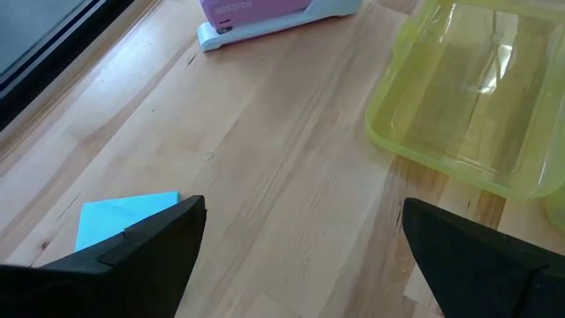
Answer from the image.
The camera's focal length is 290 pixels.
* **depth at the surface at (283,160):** 0.240 meters
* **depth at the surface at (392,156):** 0.236 meters
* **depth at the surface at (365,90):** 0.262 meters
